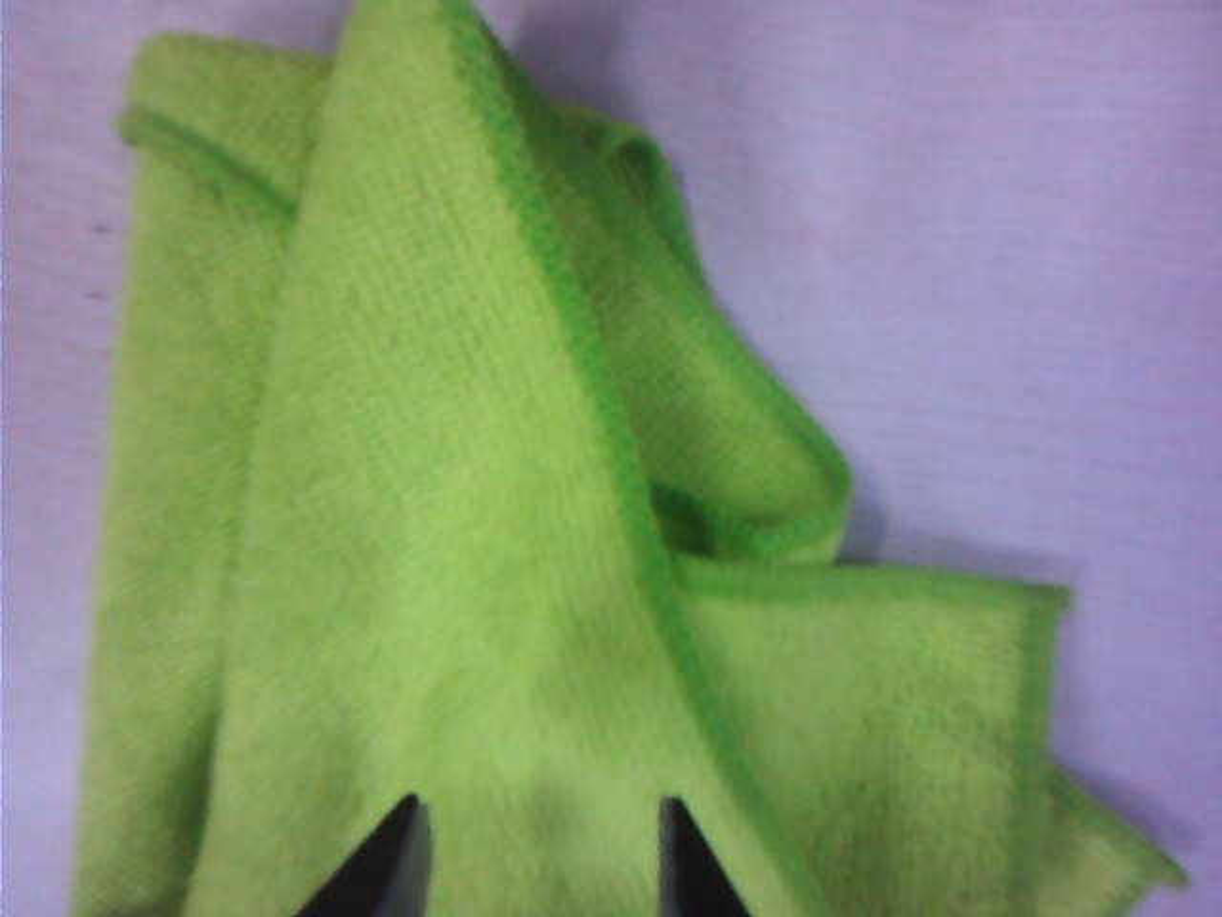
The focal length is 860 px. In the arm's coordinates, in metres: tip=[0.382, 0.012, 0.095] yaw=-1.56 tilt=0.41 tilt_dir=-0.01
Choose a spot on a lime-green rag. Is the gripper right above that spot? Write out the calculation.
Lime-green rag: at (478, 574)
Going straight down, the gripper lands at: (565, 677)
Gap right in the picture ~ -0.014 m
Gap up in the picture ~ 0.016 m
Picture right, in the arm's axes = (cos(yaw), sin(yaw)) = (cos(-1.56), sin(-1.56)) = (0.011, -1.000)
Picture up, in the arm's axes = (-sin(yaw), cos(yaw)) = (1.000, 0.011)
Move = gap right * picture right + gap up * picture up = -0.014 * (0.011, -1.000) + 0.016 * (1.000, 0.011) = (0.016, 0.014) m
New position = tip + move = (0.382, 0.012) + (0.016, 0.014) = (0.398, 0.026) m
Distance to move = sqrt(0.016**2 + 0.014**2) = 0.021 m
Lined up (within 0.02 m)? 0.021 >= 0.02, so no
